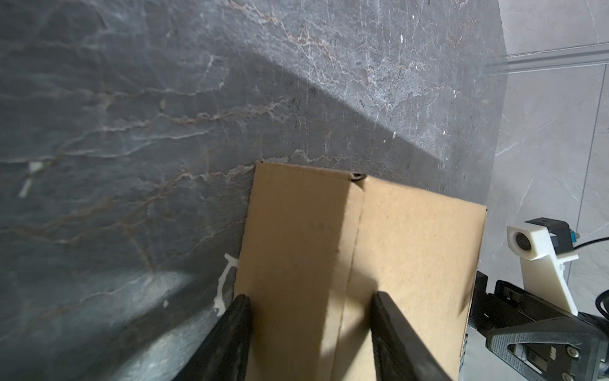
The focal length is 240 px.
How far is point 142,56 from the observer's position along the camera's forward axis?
0.072 metres

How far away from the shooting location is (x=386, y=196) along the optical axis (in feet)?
0.293

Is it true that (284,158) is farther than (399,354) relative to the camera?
Yes

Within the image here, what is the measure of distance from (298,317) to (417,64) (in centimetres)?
21.4

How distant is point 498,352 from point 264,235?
25.3cm

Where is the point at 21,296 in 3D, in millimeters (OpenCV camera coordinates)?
(-71, 25, 66)

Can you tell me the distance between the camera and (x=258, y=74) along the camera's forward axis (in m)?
0.100

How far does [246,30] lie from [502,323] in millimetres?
377

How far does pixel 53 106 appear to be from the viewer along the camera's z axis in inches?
2.43

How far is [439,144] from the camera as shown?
0.906 feet

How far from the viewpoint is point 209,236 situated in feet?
0.321

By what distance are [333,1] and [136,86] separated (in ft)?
0.342

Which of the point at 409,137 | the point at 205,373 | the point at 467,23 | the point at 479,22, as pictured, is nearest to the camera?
the point at 205,373

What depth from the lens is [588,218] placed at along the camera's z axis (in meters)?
0.557

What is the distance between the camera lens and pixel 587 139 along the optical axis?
548mm

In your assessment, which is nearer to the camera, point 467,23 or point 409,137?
point 409,137

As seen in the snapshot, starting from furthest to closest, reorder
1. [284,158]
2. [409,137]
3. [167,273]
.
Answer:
[409,137] > [284,158] > [167,273]

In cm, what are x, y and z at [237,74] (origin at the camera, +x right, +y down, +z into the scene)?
(-2.6, -4.3, 9.3)

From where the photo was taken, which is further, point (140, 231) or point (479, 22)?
point (479, 22)

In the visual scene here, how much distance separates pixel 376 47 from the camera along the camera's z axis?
15.6 centimetres

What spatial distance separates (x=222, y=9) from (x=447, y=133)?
0.969 feet

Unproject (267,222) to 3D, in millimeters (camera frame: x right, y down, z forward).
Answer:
(-14, 11, 96)

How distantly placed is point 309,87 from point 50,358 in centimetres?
12.6
